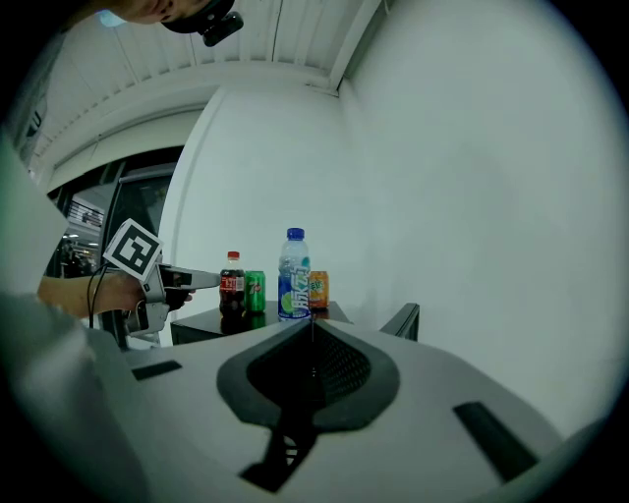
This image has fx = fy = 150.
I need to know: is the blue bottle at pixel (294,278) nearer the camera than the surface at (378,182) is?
yes
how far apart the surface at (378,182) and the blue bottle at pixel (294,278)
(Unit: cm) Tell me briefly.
Just about 65.2 cm.
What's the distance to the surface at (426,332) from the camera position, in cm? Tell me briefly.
Looks like 41.8 cm.
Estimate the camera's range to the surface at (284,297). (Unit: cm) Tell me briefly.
The camera is 28.7 cm from the surface at (284,297).
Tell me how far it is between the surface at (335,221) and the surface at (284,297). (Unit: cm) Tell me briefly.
Approximately 54.5 cm.
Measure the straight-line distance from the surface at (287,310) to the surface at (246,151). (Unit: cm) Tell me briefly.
Roughly 84.8 cm in a straight line.
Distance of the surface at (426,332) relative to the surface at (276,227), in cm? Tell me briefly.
~75.0 cm
